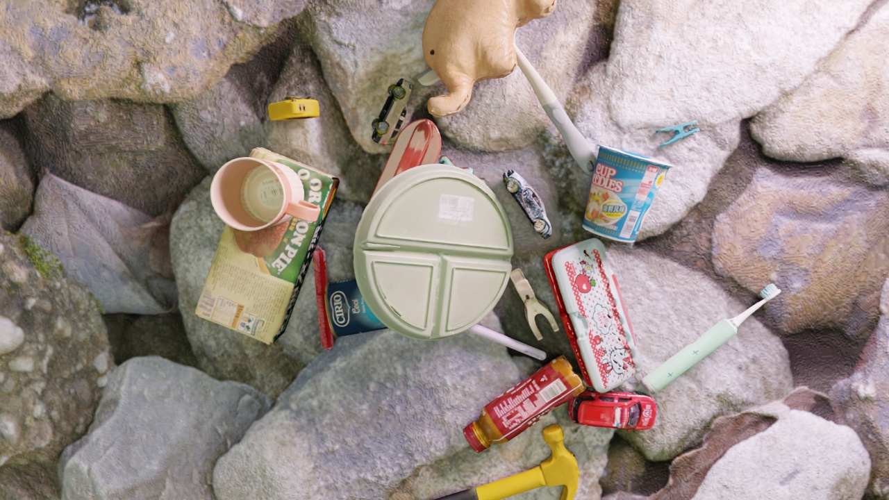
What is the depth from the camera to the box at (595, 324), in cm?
85.1
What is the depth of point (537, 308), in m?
0.853
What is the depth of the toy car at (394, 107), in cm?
84.0
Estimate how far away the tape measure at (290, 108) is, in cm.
83.4
